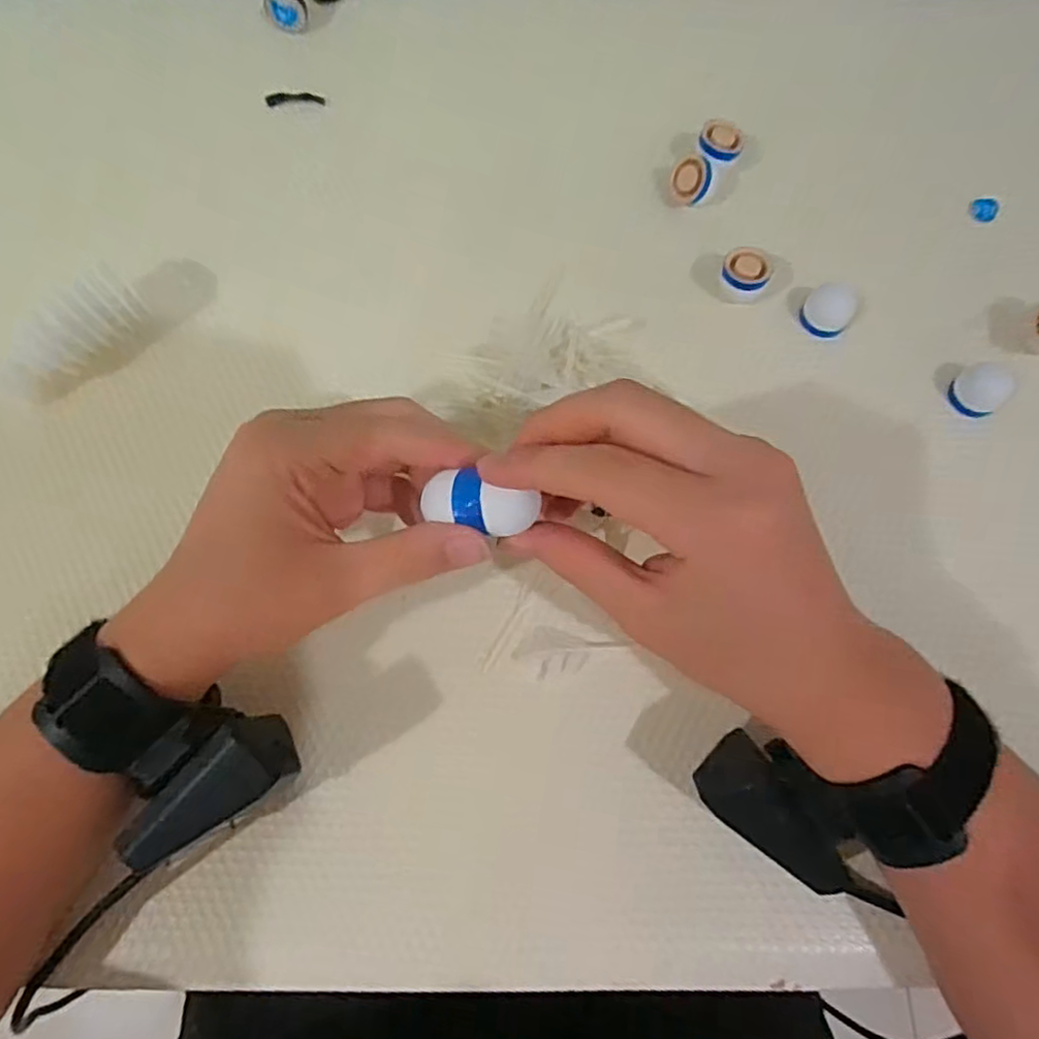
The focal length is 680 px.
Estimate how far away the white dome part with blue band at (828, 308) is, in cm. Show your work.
Edges: (798, 310), (858, 310)
Physical size ≈ 3.4 cm
Size in the image = 858 - 798 = 60 px
Distance from the camera = focal length × physical size / size in the image = 680 × 3.4 / 60 = 38.5 cm
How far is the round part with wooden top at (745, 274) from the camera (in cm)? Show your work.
Edges: (744, 247), (744, 301)
Physical size ≈ 3.1 cm
Size in the image = 301 - 247 = 54 px
Distance from the camera = focal length × physical size / size in the image = 680 × 3.1 / 54 = 39.0 cm
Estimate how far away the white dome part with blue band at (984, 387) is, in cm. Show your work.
Edges: (946, 390), (1014, 390)
Physical size ≈ 3.6 cm
Size in the image = 1014 - 946 = 68 px
Distance from the camera = focal length × physical size / size in the image = 680 × 3.6 / 68 = 36.0 cm
